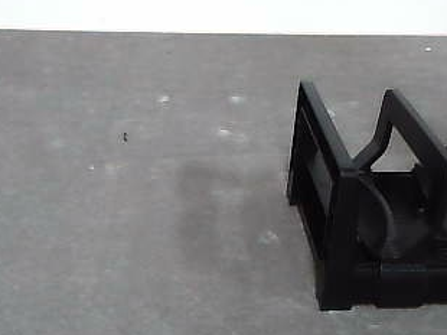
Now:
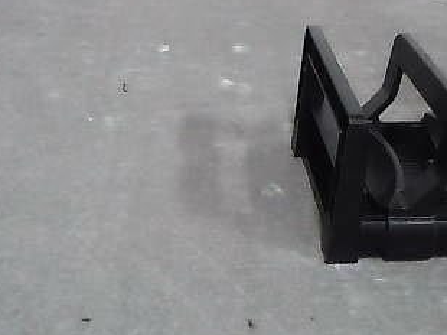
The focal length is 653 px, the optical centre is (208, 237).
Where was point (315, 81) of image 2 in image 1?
[308, 132]
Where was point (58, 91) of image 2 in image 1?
[60, 140]
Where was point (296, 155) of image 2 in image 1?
[291, 203]
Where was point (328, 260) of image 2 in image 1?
[322, 307]
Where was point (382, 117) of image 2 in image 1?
[374, 167]
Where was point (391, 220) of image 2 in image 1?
[383, 267]
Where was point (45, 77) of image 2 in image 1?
[48, 126]
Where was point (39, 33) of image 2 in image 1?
[43, 84]
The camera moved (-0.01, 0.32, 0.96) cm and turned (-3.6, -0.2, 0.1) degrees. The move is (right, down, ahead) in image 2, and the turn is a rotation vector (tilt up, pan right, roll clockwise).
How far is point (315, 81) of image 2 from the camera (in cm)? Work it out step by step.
Match in image 1: (308, 132)
Lens distortion: small
Corrected for the turn = (308, 132) rotated by (3.6, 0.2, -0.1) degrees = (311, 89)
Shift in y = 89 − 81 = 8 px, too small to triangulate
Estimated depth ≈ 36.4 cm
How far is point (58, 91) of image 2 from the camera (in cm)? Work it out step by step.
Match in image 1: (60, 140)
Lens distortion: small
Corrected for the turn = (60, 140) rotated by (3.6, 0.2, -0.1) degrees = (61, 98)
Shift in y = 98 − 91 = 7 px, too small to triangulate
Estimated depth ≈ 47.0 cm
